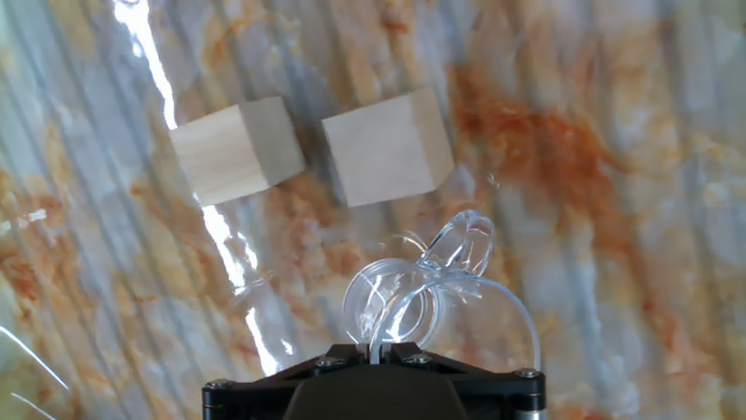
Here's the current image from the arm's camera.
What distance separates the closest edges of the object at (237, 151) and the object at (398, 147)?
5 centimetres
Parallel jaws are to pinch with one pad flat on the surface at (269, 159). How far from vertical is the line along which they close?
90 deg
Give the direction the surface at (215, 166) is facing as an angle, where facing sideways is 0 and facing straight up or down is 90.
89 deg
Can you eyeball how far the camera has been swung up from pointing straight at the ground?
26 deg
